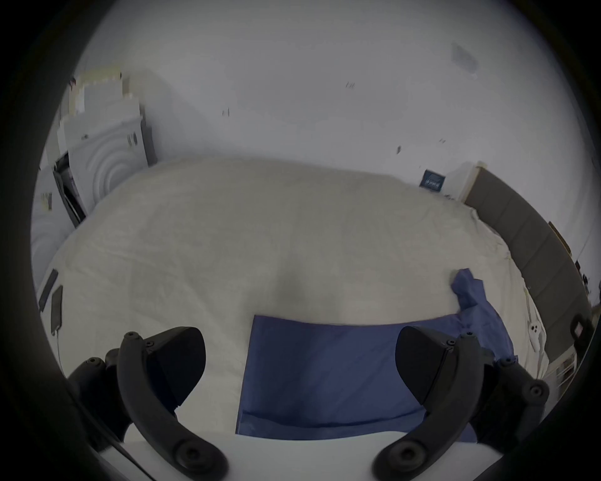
| farther from viewpoint the point at [283, 116] vs the point at [153, 202] | point at [283, 116] |
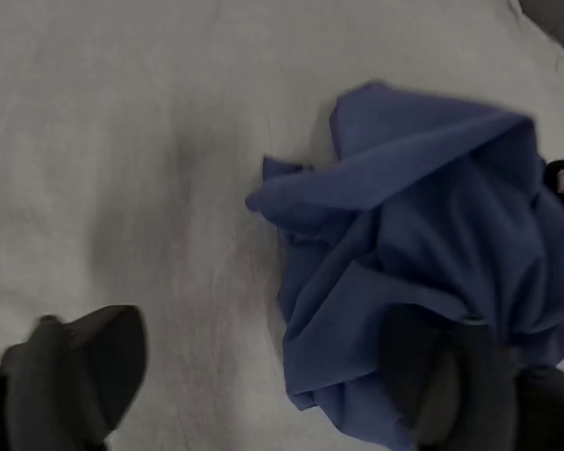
| farther from viewpoint the point at [426, 21] vs the point at [163, 419] | point at [426, 21] |
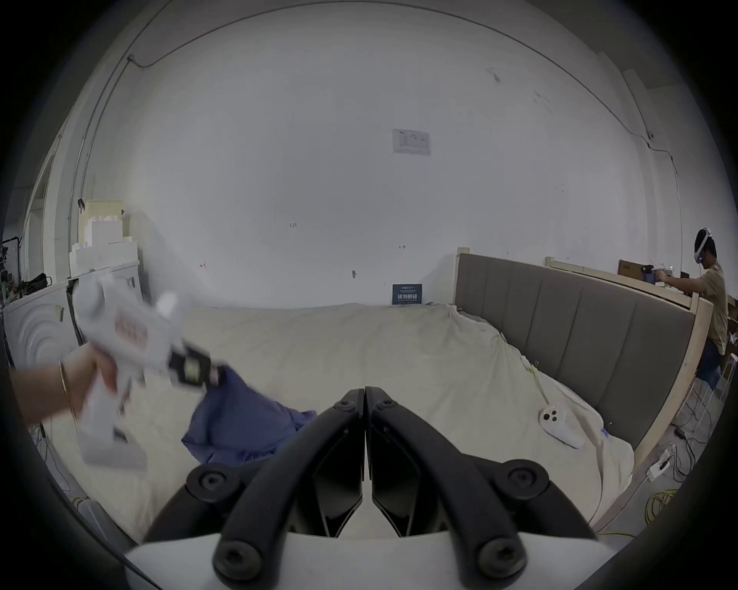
| farther from viewpoint the point at [300, 158] vs the point at [336, 385] | point at [300, 158] |
